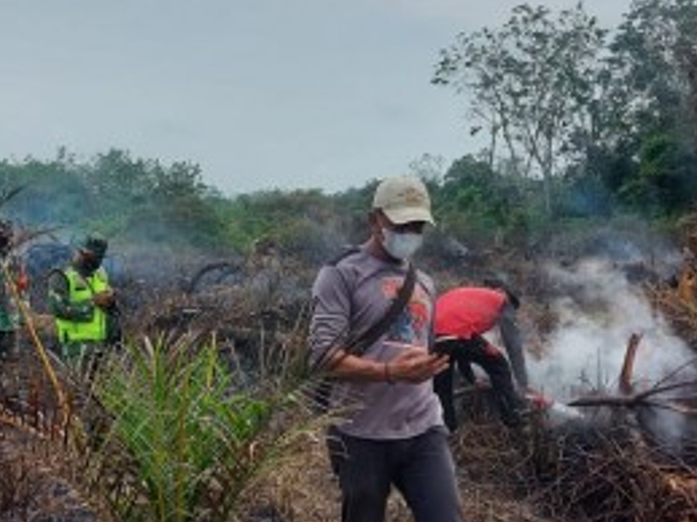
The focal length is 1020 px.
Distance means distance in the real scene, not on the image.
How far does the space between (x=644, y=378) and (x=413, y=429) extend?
171 inches

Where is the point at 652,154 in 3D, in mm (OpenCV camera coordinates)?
(8665, -3027, 29486)

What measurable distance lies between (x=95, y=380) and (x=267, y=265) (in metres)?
12.7

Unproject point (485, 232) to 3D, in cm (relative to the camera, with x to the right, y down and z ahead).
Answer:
(333, -68, 2499)

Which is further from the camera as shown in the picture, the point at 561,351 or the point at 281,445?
the point at 561,351

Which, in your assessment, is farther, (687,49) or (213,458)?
(687,49)

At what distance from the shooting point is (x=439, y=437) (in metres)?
3.42

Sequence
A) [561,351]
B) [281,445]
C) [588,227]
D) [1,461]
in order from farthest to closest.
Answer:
[588,227]
[561,351]
[1,461]
[281,445]

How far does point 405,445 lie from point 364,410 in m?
0.18

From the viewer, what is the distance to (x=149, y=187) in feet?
99.2

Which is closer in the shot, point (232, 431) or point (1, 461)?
point (232, 431)

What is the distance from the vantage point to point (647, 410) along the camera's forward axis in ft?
20.5

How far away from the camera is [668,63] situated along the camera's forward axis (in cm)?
3143

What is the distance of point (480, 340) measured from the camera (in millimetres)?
6360

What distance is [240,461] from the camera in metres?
3.36

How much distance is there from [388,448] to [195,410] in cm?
65

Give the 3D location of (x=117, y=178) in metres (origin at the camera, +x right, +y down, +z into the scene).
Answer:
(-7.28, -2.57, 31.82)

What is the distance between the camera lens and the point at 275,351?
11.2 ft

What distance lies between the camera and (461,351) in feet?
20.9

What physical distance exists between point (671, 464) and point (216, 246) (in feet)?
63.7

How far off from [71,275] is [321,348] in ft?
15.2

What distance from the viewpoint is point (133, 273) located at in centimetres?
1759

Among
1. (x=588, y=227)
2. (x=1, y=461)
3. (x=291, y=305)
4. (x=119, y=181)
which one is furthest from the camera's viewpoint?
(x=119, y=181)
